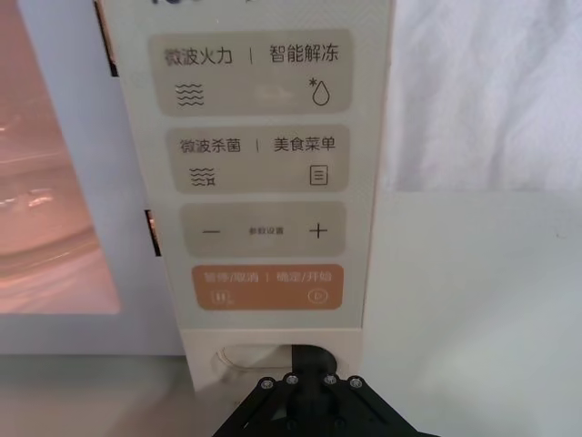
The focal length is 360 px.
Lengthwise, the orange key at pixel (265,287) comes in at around 59 millimeters.
